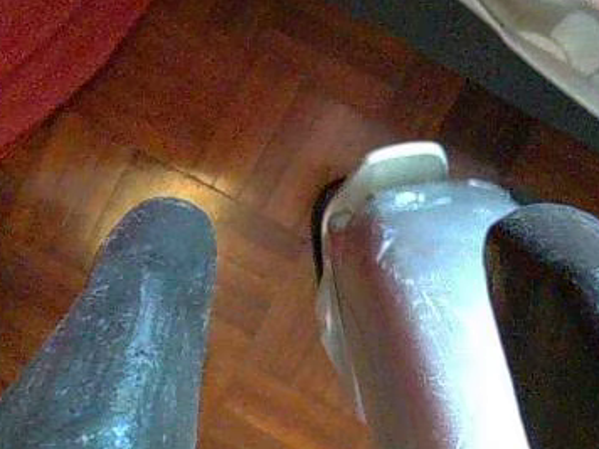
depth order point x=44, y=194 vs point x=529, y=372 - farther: point x=44, y=194
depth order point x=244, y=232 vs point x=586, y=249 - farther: point x=244, y=232
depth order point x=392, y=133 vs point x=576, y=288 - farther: point x=392, y=133
